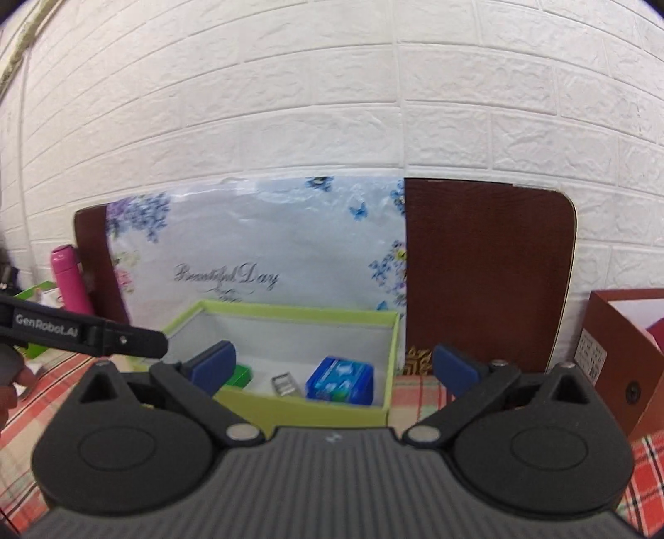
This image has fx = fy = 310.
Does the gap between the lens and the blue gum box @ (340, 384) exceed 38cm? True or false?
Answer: false
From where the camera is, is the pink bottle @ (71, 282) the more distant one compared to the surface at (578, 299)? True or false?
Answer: true
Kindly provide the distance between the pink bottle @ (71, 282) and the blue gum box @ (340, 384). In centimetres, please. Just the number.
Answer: 55.5
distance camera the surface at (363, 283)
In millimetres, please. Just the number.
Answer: 359
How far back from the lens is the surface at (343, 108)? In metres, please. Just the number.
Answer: 0.326
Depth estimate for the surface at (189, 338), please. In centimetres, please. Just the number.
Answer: 38.5
